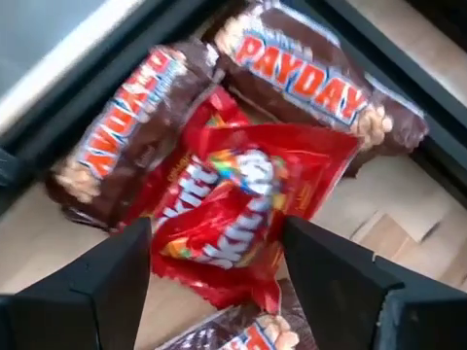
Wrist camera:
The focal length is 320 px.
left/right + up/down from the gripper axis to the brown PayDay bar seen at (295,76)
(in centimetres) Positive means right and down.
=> (3.0, -4.8)
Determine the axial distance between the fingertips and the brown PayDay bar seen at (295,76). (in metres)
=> 0.034
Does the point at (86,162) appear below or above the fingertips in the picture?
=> above
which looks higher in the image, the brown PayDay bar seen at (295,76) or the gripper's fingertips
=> the brown PayDay bar seen at (295,76)
